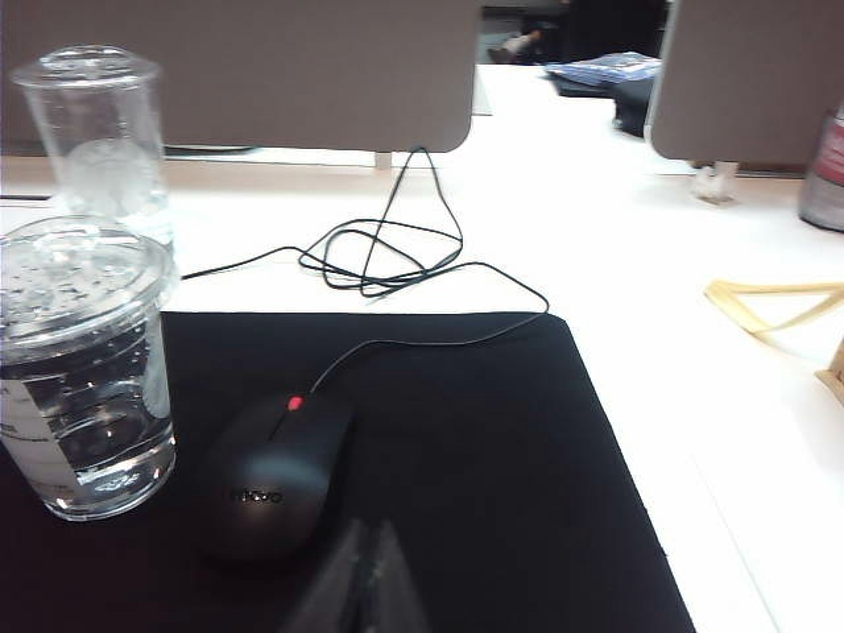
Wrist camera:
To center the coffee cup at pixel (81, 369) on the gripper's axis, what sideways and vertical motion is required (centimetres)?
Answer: 12.3 to the left / 5.2 down
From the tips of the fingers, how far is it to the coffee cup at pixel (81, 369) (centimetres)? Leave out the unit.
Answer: 17.6
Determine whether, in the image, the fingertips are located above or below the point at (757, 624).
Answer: above
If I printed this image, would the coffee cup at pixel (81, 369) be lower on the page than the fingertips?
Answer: no
